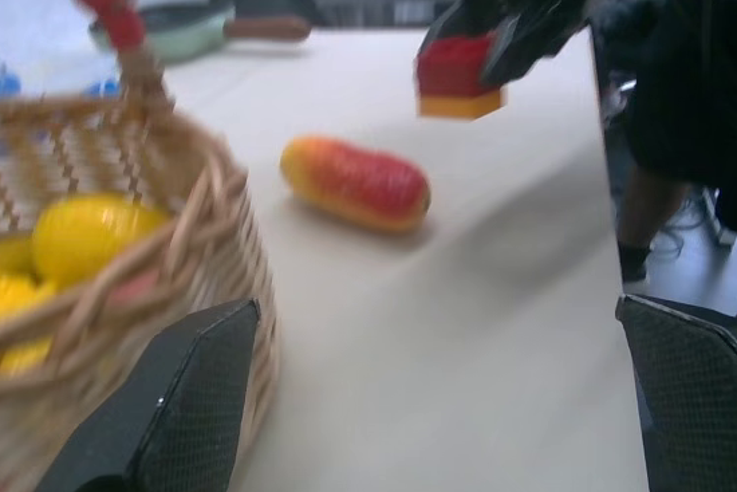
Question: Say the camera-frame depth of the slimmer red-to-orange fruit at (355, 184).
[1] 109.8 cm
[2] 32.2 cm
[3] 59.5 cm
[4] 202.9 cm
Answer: [2] 32.2 cm

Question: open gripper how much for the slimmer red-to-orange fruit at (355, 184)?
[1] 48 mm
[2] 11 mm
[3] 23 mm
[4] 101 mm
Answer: [1] 48 mm

